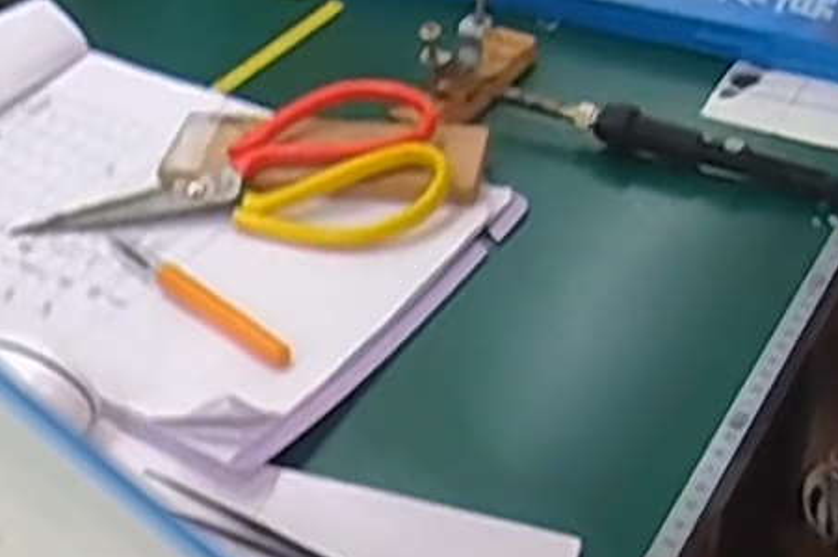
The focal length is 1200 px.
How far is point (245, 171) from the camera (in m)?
0.558
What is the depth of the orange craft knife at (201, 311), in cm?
52.4
